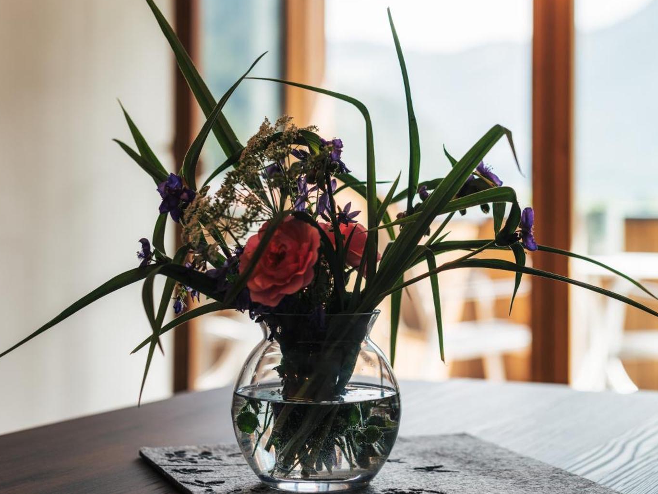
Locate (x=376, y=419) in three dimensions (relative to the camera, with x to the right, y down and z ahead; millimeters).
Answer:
(43, 155, 815)

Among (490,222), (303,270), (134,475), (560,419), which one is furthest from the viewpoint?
(490,222)

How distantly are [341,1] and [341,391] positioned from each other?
11.0ft

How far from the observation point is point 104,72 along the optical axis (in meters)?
3.33

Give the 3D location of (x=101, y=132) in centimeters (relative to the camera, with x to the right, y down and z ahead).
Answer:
(-82, -41, 332)

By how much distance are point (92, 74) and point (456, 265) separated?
2.70 m

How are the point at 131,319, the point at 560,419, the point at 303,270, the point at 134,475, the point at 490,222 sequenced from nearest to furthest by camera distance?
the point at 303,270 < the point at 134,475 < the point at 560,419 < the point at 131,319 < the point at 490,222

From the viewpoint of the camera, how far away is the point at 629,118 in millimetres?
4484

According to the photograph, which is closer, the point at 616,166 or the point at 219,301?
the point at 219,301

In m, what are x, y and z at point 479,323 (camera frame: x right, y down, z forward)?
(0.72, 0.37, 4.31)

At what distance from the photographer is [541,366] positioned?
2868 millimetres

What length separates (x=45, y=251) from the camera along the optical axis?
10.2 ft

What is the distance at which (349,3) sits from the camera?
3973 mm

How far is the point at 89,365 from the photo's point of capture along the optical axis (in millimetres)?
3331

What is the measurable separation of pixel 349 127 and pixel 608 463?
10.6 ft

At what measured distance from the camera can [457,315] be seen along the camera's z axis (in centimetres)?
404

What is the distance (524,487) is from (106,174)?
2.76 m

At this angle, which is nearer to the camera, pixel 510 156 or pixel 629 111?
pixel 510 156

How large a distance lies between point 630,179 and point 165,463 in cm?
391

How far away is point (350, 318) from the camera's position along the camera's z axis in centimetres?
80

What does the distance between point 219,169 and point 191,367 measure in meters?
2.83

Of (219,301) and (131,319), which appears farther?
(131,319)

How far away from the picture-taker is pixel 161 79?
11.7 feet
